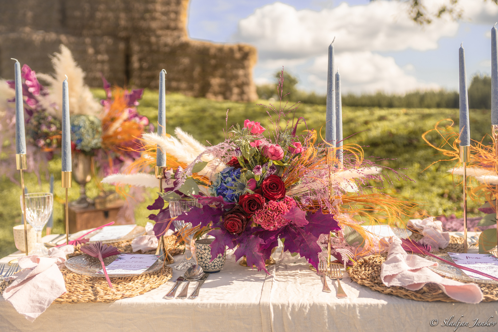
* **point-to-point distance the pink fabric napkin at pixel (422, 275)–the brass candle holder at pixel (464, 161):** 0.396 m.
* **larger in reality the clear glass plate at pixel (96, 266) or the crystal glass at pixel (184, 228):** The clear glass plate.
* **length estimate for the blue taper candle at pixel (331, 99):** 0.291 m.
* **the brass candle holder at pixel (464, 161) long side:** 0.308 m.
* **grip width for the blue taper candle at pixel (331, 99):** 0.022 m.
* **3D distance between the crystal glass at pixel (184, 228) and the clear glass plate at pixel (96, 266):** 0.276 m.
